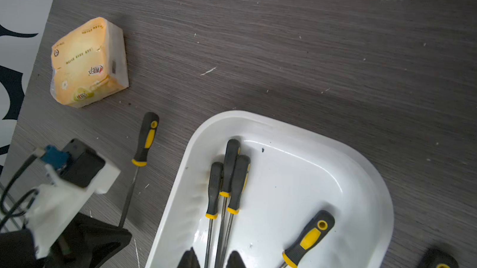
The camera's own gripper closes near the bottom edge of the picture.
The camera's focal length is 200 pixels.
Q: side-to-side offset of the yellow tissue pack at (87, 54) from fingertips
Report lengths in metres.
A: Left: 0.197 metres.
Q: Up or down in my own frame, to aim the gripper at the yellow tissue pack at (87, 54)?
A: Up.
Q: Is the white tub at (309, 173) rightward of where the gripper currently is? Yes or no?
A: Yes.
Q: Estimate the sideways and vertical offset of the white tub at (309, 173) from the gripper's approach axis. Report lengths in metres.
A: Right: 0.095 metres; down: 0.027 metres.
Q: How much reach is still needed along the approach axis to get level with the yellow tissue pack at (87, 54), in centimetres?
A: 26.8 centimetres.
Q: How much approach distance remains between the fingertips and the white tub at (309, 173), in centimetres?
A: 10.9 centimetres.
